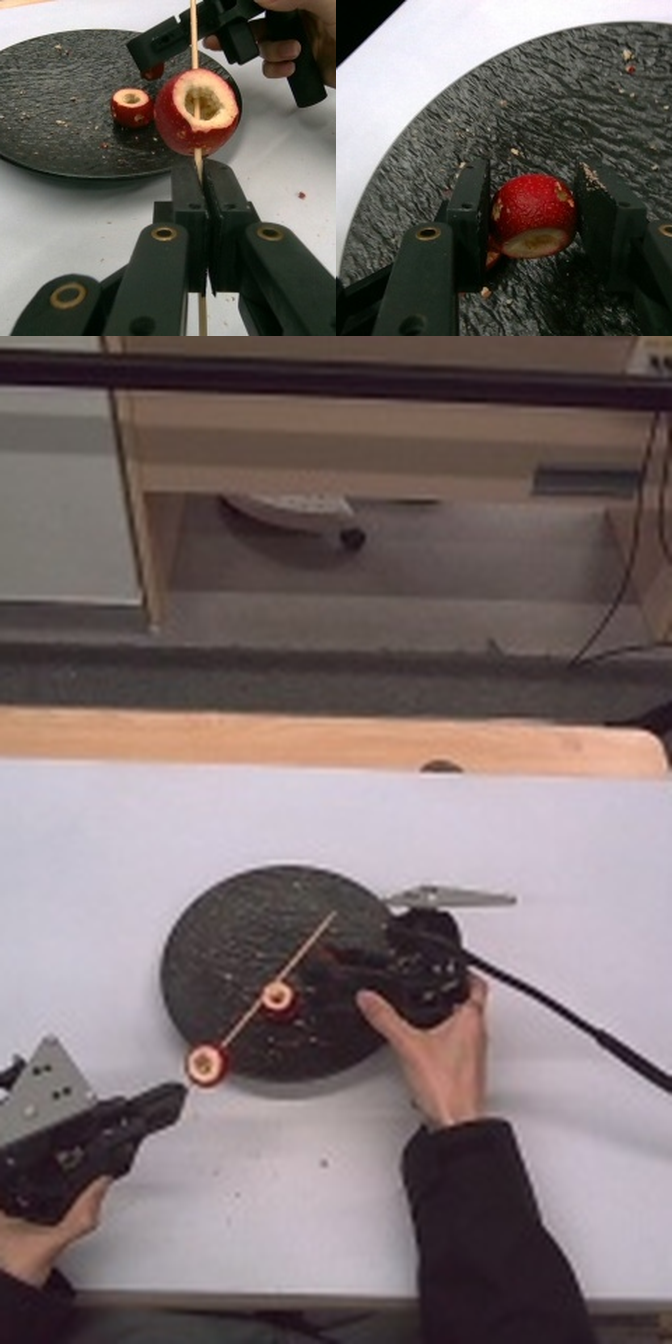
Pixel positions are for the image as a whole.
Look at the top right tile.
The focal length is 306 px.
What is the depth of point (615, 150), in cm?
13.3
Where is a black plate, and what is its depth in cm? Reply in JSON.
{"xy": [669, 105], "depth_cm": 12.8}
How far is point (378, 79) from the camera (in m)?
0.331
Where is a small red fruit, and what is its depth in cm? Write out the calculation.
Location: (534, 213)
Opposite edges: (492, 216), (576, 216)
Size in the image = 576 − 492 = 84 px
Physical size ≈ 2.5 cm
Depth = focal length × physical size ÷ size in the image = 306 × 2.5 ÷ 84 = 9.1 cm
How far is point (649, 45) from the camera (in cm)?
14.7
